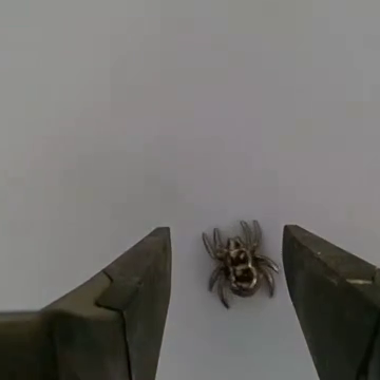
Input: Hey, is the hand aimed at the spider at pixel (237, 262) to within about 3 cm? Write 1 for yes and 0 for no.
Output: 1
Input: How far must the end effector move forward until its tips are level with the spider at pixel (237, 262)?
Output: 1.7 cm
